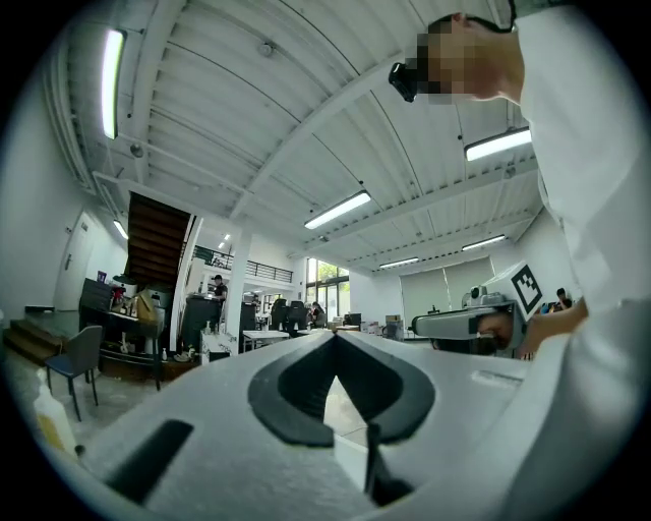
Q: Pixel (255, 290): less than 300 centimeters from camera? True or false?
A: False
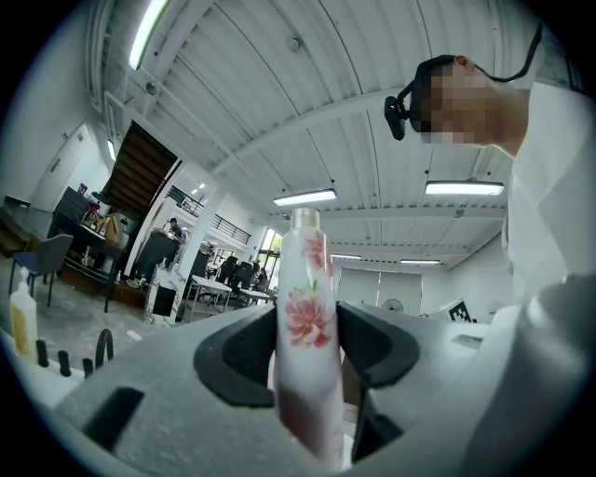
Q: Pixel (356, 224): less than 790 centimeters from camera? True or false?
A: True
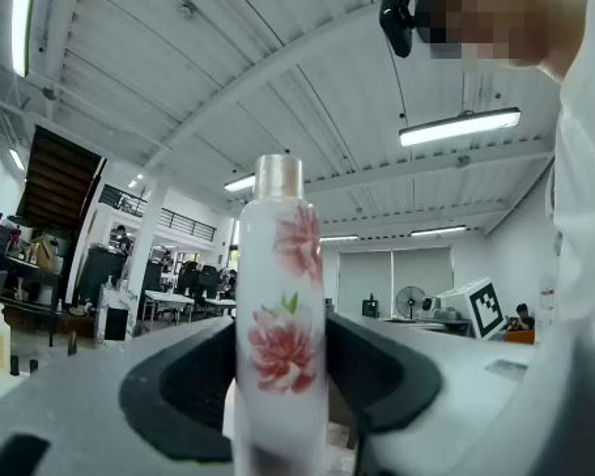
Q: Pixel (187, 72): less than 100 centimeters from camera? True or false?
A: False
